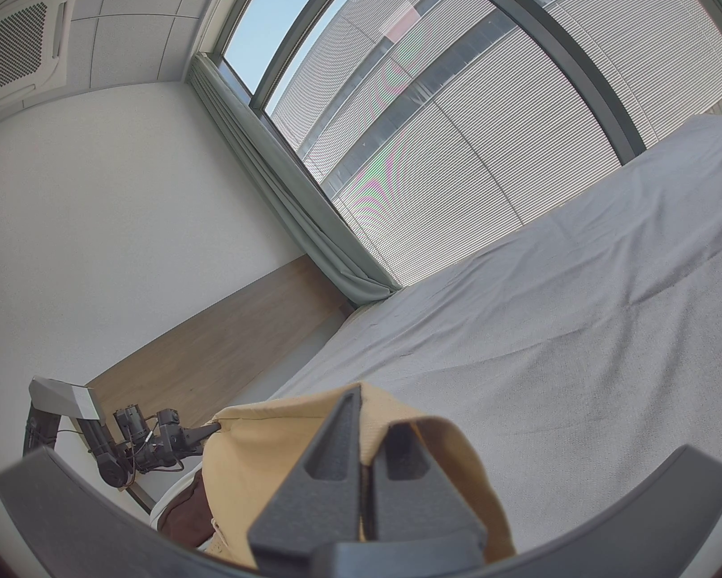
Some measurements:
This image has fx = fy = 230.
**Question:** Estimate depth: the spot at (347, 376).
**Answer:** 669 millimetres

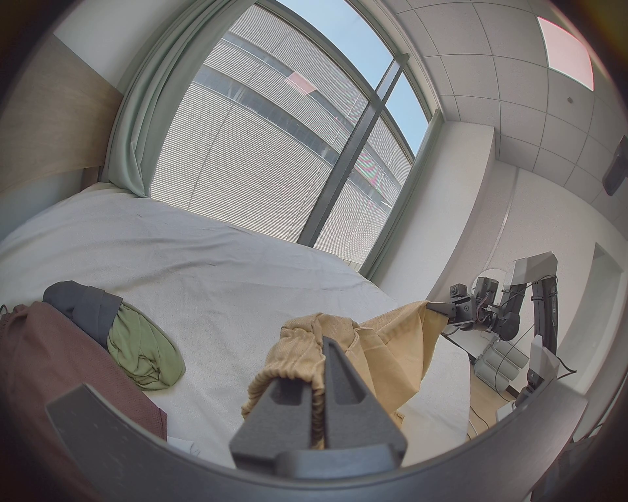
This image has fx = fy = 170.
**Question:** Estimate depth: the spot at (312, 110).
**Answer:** 1126 millimetres

